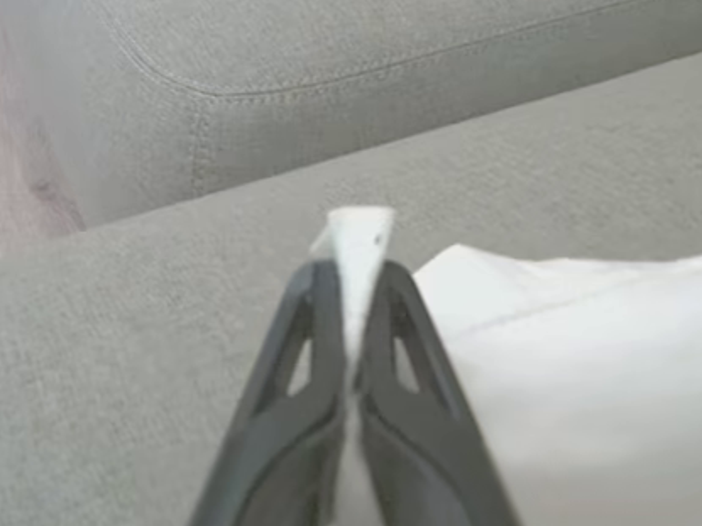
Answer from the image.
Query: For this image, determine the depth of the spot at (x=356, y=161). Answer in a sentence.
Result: The spot at (x=356, y=161) sits about 36 centimetres away.
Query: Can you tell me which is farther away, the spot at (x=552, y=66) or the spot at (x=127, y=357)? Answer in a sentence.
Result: That's the spot at (x=552, y=66).
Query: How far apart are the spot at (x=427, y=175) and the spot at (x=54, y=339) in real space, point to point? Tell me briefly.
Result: Looks like 16 centimetres.
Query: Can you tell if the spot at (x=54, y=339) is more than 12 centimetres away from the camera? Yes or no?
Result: yes
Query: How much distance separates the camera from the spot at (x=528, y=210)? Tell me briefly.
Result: Estimated at 31 centimetres.
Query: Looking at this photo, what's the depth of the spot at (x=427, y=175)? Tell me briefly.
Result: About 34 centimetres from the camera.
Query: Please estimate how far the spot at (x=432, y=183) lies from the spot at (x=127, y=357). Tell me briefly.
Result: 14 centimetres
